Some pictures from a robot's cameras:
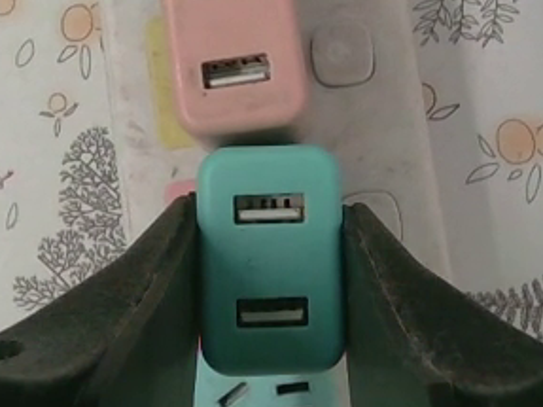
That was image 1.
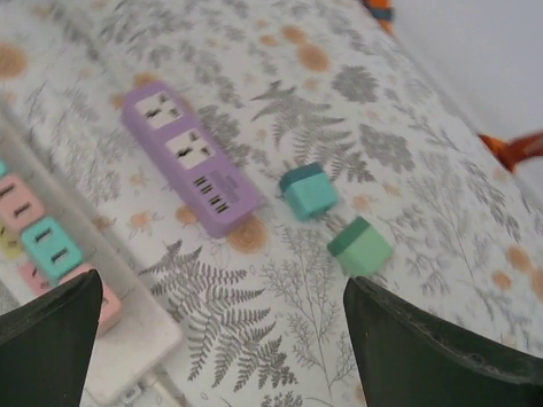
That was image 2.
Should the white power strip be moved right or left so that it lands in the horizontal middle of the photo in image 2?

Right

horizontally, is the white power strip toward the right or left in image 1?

Right

